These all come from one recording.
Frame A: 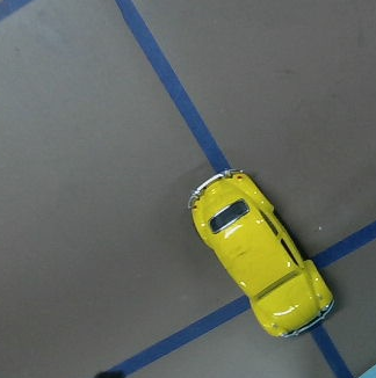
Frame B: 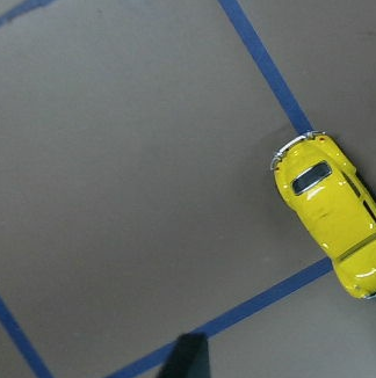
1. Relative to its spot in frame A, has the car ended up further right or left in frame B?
right
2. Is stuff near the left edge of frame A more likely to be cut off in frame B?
no
